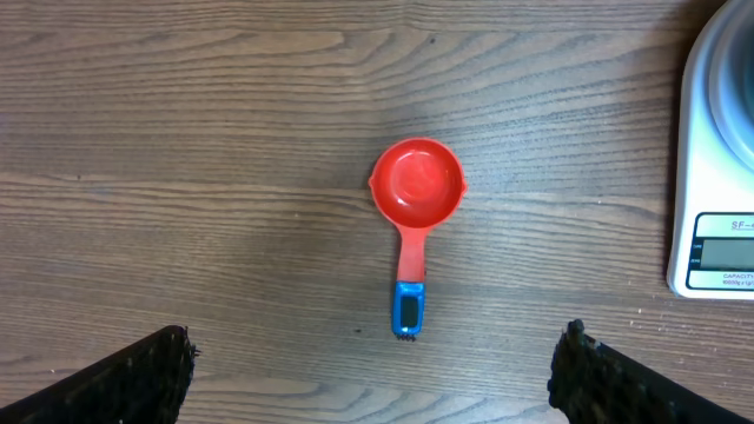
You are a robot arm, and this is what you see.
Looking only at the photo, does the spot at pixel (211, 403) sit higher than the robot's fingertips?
No.
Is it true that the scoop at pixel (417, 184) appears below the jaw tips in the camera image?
No.
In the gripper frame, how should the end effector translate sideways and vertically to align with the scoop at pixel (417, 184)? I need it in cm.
It's 3.0 centimeters right and 3.7 centimeters down.
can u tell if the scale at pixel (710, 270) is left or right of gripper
The answer is right.
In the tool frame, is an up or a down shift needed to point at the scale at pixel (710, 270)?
It's down in the gripper's frame.
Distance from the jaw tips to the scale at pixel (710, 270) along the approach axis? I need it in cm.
Something like 14.8 centimeters.
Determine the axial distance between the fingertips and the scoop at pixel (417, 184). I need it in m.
0.201 meters in the pointing direction.
